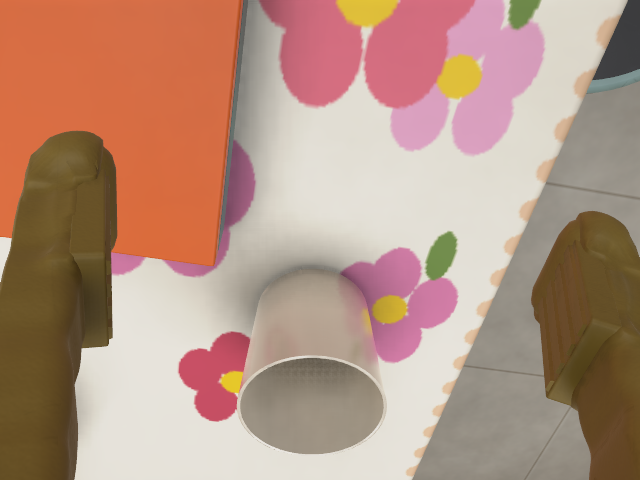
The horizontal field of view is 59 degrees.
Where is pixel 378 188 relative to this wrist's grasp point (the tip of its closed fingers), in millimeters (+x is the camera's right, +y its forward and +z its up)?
(33, 226, 29)

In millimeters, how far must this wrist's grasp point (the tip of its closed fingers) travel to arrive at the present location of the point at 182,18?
174

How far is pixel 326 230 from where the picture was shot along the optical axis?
0.379m

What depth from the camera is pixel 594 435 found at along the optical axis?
0.100 m

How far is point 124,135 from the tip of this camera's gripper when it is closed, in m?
0.197

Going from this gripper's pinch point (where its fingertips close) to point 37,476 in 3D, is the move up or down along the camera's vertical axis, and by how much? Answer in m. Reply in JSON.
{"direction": "down", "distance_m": 0.029}

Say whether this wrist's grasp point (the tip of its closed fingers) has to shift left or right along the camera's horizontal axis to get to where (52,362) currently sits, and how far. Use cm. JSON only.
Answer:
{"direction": "left", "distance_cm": 4.0}

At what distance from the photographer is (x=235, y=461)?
515mm

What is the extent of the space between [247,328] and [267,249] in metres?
0.074

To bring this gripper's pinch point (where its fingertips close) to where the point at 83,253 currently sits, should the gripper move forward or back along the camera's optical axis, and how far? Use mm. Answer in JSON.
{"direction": "back", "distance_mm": 43}

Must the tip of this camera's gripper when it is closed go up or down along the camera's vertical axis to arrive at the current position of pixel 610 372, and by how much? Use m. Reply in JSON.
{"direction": "down", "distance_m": 0.027}

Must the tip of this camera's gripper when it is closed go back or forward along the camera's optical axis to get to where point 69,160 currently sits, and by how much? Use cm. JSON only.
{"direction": "back", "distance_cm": 2.5}

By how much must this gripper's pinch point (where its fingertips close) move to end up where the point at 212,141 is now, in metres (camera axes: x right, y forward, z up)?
(-0.060, 0.161, 0.047)

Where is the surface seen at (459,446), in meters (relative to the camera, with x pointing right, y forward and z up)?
(0.413, 1.690, -0.611)

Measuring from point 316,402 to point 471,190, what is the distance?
0.179 meters

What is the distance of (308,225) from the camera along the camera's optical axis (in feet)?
1.237

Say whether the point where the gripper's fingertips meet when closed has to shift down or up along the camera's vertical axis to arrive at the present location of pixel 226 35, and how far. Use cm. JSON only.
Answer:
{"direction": "up", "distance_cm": 9.2}

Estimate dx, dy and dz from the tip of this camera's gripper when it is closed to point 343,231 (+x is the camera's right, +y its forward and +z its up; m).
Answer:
(0.011, 0.244, 0.002)

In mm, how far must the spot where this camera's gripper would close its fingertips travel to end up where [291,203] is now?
234

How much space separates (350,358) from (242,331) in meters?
0.129
